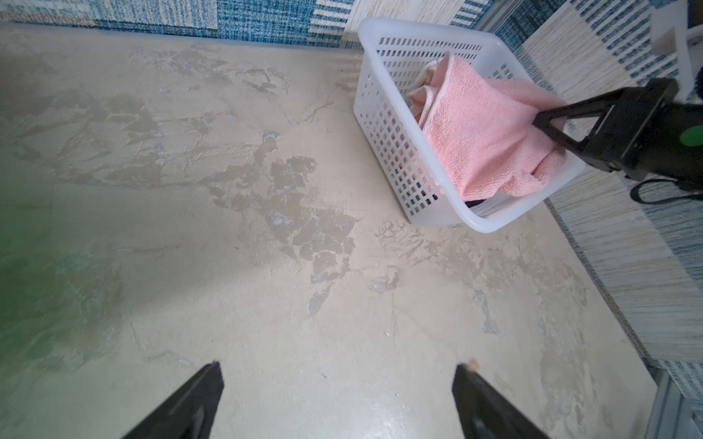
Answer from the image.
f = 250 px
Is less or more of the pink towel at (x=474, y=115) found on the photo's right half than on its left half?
more
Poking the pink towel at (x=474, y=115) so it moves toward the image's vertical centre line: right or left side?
right
